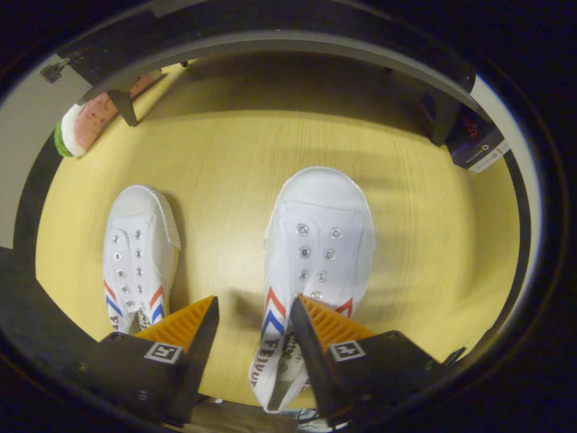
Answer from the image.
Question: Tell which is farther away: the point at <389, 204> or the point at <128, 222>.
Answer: point at <389, 204>

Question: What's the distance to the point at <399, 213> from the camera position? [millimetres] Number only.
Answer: 184

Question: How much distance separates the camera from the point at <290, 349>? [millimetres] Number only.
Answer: 120

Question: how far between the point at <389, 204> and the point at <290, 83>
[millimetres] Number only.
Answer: 236

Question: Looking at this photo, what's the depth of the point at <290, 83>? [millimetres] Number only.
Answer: 227

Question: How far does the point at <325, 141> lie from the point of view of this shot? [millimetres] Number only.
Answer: 203

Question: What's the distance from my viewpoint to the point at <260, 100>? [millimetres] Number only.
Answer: 217

